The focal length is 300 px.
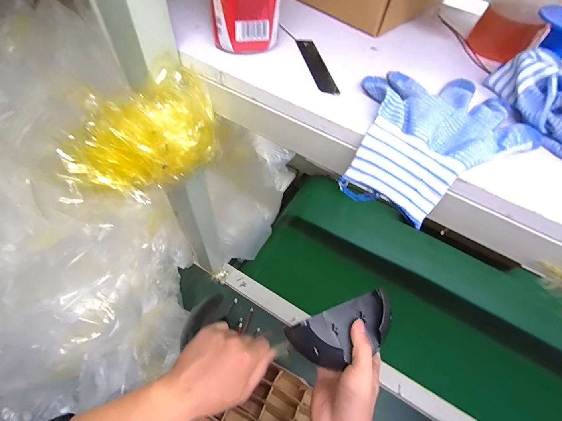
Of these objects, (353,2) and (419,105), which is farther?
(353,2)

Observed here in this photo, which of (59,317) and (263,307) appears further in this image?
(263,307)

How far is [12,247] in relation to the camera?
58.6 cm

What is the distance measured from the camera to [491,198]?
0.23 meters

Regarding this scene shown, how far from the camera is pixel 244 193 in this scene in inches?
29.05

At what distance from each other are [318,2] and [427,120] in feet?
0.68

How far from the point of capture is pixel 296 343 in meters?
0.34

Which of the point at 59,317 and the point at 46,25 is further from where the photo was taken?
the point at 46,25

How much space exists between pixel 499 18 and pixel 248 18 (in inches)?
11.31

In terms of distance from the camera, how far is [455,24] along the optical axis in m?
0.42

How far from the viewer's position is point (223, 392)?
1.008 feet

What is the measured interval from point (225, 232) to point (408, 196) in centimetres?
45.7

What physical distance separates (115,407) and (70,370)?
28.1 centimetres

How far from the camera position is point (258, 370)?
335 mm

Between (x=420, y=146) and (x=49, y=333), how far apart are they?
562 mm

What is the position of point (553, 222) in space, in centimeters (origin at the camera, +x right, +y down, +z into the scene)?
(20.1, 0.9, 22.1)

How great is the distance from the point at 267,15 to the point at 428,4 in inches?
10.87

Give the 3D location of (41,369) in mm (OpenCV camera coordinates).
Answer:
(-378, 252, 472)

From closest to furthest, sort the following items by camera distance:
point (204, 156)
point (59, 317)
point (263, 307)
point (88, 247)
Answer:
point (204, 156)
point (59, 317)
point (88, 247)
point (263, 307)

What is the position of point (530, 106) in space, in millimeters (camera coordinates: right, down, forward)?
(220, -92, 263)

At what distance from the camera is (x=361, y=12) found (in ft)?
1.11

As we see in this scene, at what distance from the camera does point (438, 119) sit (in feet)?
0.83

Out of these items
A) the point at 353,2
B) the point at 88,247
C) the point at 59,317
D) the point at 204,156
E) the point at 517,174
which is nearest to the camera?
the point at 517,174
